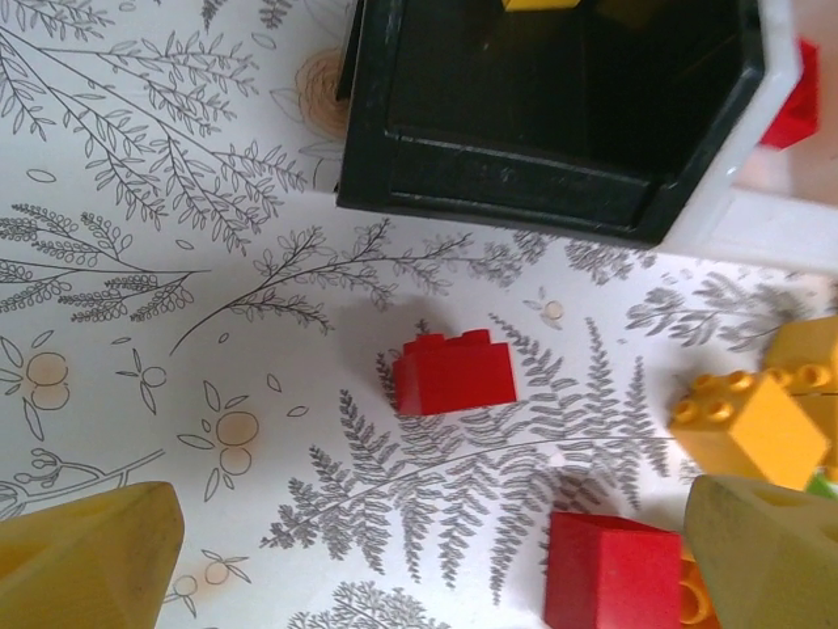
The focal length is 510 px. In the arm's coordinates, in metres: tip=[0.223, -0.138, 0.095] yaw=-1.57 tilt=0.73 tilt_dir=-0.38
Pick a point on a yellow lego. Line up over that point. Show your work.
Yellow lego: pixel (737, 422)
Going straight down, the gripper lands at: (354, 468)
Offset right in the picture ≈ 0.133 m
Offset up in the picture ≈ 0.014 m
Picture right, in the arm's axes = (cos(yaw), sin(yaw)) = (cos(-1.57), sin(-1.57)) = (0.001, -1.000)
Picture up, in the arm's axes = (-sin(yaw), cos(yaw)) = (1.000, 0.001)
Move = offset right × picture right + offset up × picture up = 0.133 × (0.001, -1.000) + 0.014 × (1.000, 0.001) = (0.014, -0.133) m
Goal = tip + move = (0.223, -0.138) + (0.014, -0.133) = (0.237, -0.271) m
Length of the move = √(0.014² + (-0.133)²) = 0.134 m
Lined up before the move (within 0.02 m)? 0.134 ≥ 0.02, so no
